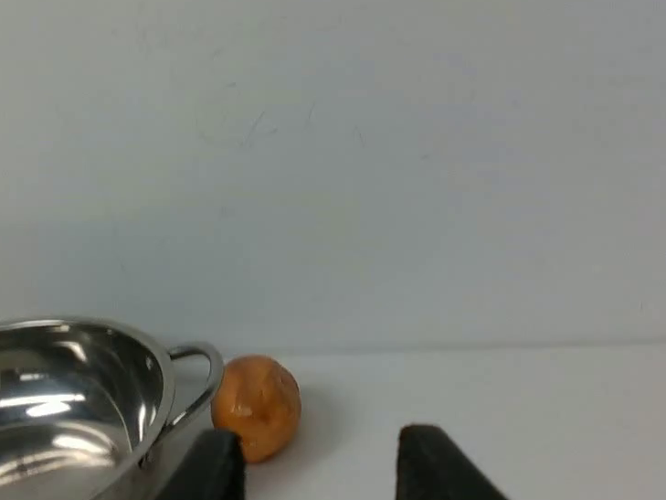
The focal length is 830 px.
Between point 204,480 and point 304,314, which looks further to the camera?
point 304,314

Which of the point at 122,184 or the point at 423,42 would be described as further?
the point at 122,184

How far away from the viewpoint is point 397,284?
0.633m

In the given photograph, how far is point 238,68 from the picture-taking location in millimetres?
571

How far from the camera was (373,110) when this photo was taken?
1.868 feet

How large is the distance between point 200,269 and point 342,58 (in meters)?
0.206

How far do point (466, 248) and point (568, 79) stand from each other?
13.7cm

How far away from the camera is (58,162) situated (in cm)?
62.9

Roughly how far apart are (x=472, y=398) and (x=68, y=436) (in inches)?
11.53

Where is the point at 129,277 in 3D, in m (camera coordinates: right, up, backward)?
(-0.167, -0.022, -0.672)

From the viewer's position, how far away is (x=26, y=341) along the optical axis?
611 millimetres

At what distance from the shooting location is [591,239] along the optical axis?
23.20 inches

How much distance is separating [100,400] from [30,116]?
0.218 meters

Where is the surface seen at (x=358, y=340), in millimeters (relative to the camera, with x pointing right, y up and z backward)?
(20, -73, -665)

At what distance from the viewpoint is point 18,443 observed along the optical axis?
0.594m

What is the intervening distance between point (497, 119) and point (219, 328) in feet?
0.923

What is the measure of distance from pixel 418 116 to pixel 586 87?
10.6cm

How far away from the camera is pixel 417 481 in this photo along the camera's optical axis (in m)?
0.100

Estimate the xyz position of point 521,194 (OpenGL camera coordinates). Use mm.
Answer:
(129, 38, -581)

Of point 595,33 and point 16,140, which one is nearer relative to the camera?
point 595,33

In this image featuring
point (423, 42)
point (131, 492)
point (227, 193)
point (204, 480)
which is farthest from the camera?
point (227, 193)

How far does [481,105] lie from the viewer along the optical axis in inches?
21.87

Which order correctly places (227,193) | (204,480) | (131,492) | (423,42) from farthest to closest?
(227,193), (423,42), (131,492), (204,480)
